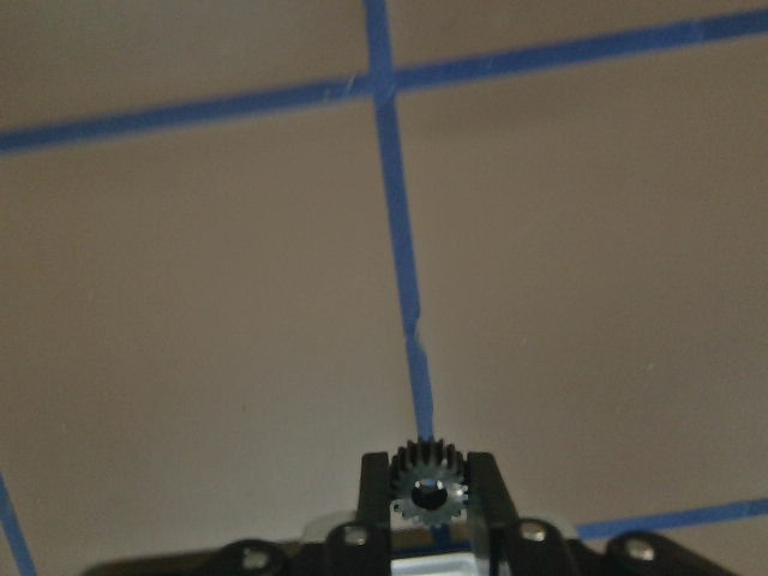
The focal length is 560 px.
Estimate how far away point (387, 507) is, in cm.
12.3
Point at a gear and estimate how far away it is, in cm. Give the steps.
Location: (427, 468)
Opposite edges: (425, 440), (433, 526)
Size in the image = √((433 - 425)² + (526 - 440)²) = 86 px
Actual size ≈ 2.2 cm
Depth = focal length × actual size / size in the image = 560 × 2.2 / 86 = 14.3 cm
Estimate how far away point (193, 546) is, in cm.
31.5
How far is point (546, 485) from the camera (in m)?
0.30
